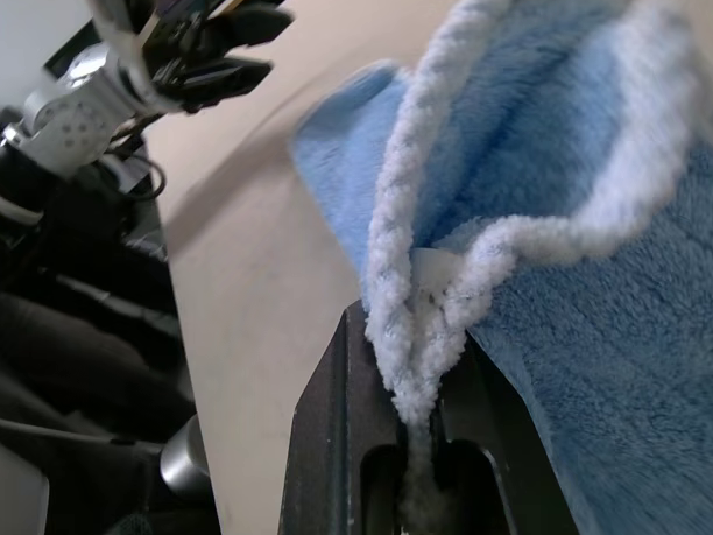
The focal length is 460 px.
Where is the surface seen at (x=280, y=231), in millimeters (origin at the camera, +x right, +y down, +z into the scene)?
(-54, -25, 322)

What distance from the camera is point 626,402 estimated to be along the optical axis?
0.097m

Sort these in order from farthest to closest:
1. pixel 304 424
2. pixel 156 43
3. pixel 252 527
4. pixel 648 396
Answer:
pixel 156 43
pixel 252 527
pixel 648 396
pixel 304 424

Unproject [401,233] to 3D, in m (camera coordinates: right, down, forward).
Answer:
(0.006, -0.005, 0.067)

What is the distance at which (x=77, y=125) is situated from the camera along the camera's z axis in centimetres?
32.3

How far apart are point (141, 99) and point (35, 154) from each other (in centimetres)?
8.8

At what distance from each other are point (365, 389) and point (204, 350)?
0.273 m

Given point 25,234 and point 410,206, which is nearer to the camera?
point 410,206

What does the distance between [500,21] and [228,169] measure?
0.379 m

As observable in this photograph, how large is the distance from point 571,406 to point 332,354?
6.2 cm

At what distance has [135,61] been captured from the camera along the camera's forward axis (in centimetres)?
30.2

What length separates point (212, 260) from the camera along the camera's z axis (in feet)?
1.168

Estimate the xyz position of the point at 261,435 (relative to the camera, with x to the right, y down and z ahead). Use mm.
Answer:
(-50, 89, 242)

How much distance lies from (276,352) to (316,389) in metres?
0.208

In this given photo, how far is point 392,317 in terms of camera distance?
6.5 centimetres

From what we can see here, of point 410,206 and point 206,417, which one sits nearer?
point 410,206

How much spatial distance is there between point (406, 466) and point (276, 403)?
197mm

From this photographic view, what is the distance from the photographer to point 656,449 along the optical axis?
0.095 m

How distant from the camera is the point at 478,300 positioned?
6.5cm

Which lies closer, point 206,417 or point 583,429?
point 583,429

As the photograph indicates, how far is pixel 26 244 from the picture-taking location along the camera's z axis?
1.145 feet

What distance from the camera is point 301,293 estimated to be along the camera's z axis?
0.911 feet

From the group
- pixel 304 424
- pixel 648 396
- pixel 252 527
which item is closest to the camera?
pixel 304 424
